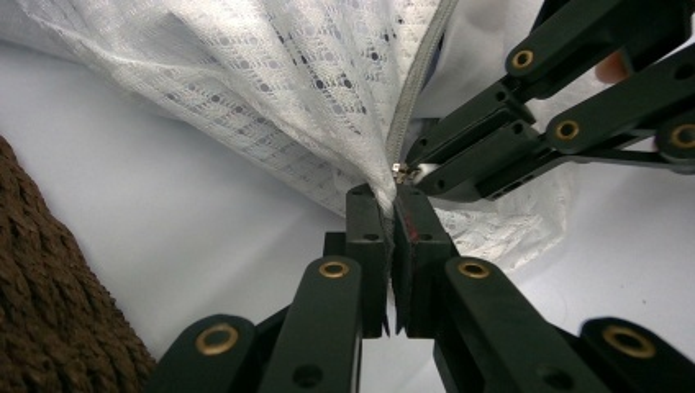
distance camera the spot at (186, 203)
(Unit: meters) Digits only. 0.148
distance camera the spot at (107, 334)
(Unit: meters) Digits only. 0.109
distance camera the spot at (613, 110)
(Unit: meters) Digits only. 0.087
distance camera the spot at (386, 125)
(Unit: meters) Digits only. 0.102
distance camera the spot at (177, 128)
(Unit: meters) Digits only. 0.161
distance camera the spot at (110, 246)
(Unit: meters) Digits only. 0.138
